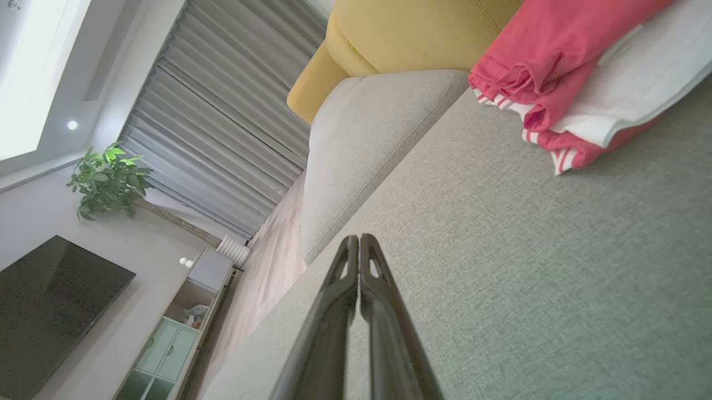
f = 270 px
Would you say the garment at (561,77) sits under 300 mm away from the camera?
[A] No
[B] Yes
B

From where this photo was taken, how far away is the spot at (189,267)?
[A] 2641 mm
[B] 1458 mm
A

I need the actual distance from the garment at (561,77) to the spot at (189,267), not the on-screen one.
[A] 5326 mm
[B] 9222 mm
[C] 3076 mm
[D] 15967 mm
C

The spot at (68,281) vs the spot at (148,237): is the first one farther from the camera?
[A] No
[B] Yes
A

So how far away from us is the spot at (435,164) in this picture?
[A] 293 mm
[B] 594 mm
A

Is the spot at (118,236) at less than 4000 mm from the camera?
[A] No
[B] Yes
B

